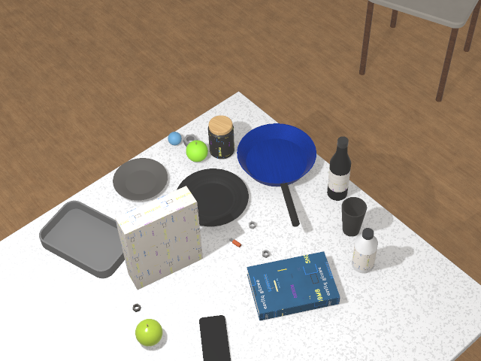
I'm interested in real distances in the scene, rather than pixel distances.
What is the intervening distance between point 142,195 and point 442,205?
4.798 feet

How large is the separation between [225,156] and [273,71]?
1.469 meters

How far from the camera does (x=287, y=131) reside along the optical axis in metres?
2.541

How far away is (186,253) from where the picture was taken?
87.48 inches

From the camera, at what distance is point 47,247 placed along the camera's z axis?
229.9 cm

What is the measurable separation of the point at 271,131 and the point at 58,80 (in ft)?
5.500

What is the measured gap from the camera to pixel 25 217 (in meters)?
3.369

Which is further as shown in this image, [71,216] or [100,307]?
[71,216]

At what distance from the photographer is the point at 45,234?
233.5 cm

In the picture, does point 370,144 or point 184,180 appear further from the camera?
point 370,144

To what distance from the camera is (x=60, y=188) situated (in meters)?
3.463

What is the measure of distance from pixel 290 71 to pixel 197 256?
71.55 inches

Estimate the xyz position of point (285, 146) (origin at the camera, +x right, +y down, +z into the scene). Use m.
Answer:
(0.139, -0.106, 2.534)

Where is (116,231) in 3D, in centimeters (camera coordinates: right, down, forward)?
(-35.7, 14.5, 234.5)

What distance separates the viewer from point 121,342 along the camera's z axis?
6.967 ft

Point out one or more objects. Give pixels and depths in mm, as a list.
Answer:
- plate [140, 179]: 2463 mm
- book [292, 286]: 2178 mm

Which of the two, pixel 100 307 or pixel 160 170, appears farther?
pixel 160 170

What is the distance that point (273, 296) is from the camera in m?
2.159
